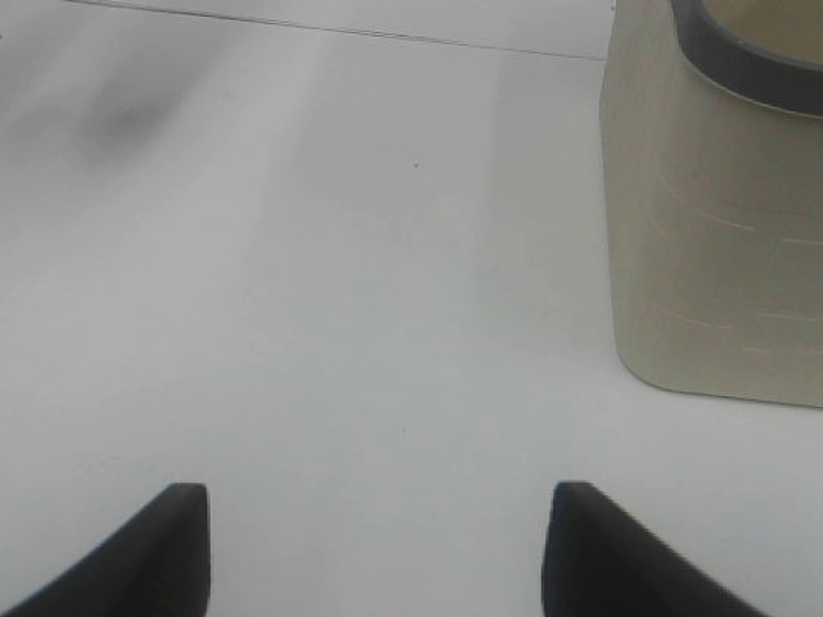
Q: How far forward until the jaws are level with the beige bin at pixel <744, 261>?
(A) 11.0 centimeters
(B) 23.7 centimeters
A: (B)
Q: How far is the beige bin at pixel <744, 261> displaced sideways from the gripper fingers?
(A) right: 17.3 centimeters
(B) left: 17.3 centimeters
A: (A)
